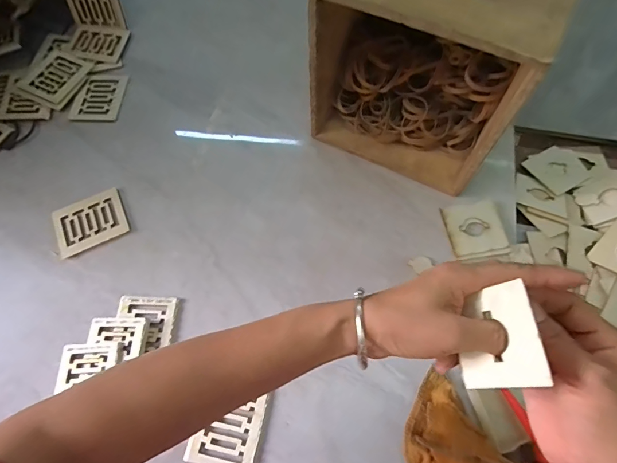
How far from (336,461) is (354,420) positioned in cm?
3.9

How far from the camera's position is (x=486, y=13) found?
0.30m

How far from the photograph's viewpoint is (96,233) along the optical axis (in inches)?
17.41

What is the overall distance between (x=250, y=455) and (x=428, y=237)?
288 mm

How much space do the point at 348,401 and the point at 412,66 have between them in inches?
14.47

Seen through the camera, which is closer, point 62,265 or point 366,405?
point 366,405

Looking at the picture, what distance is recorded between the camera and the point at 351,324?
10.02 inches

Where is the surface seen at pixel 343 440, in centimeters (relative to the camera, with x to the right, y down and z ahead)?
(3.3, 19.8, 35.9)

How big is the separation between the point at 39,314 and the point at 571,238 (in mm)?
601

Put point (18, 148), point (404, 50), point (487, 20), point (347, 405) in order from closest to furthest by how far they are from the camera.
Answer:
point (487, 20) → point (347, 405) → point (404, 50) → point (18, 148)

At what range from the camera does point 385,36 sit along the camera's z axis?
40.5 cm

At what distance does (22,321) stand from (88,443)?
0.26m

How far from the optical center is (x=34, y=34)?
0.57 m

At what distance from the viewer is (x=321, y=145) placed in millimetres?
485

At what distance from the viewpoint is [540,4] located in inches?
11.78

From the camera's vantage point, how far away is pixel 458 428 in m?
0.33

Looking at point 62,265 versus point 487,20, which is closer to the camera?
point 487,20

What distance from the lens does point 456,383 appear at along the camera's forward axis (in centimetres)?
37.2

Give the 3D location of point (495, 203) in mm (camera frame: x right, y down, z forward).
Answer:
(222, -34, 449)

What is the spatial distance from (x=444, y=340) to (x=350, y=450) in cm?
18.6

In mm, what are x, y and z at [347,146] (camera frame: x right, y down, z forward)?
(49, -107, 480)

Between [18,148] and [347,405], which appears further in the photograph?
[18,148]

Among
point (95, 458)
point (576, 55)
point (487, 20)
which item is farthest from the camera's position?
point (576, 55)
